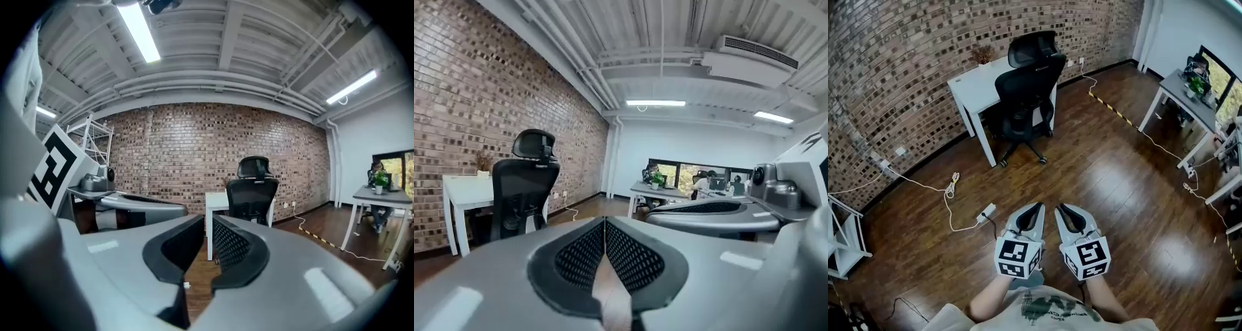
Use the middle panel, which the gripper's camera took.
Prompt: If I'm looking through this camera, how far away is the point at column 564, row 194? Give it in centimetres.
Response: It's roughly 231.0 cm from the lens.

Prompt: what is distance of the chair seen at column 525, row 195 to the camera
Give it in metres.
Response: It's roughly 0.715 m from the lens.

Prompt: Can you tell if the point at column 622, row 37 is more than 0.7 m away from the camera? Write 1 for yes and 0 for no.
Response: 1

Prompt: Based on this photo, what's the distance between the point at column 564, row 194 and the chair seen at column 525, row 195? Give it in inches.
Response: It comes to 66.6 in.

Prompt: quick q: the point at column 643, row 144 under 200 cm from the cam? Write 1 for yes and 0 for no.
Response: 0

